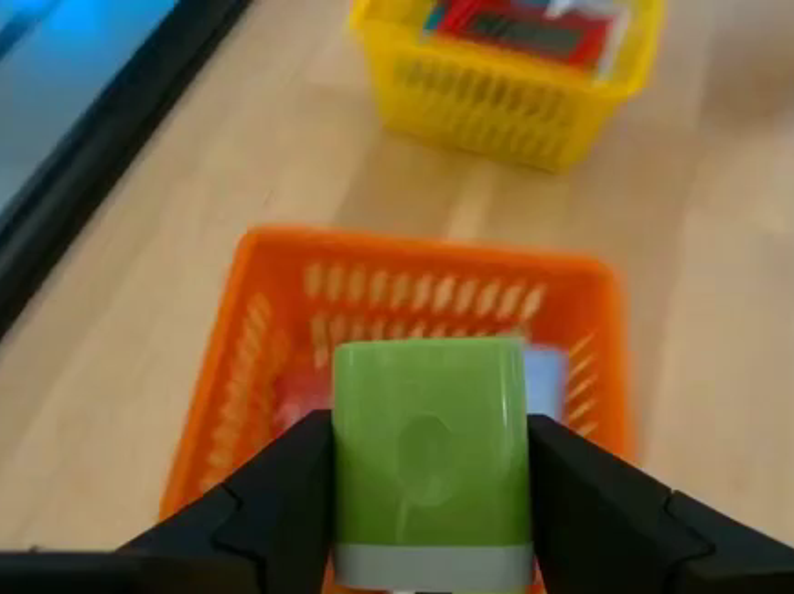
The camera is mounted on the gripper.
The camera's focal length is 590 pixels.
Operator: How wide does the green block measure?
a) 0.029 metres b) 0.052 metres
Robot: a
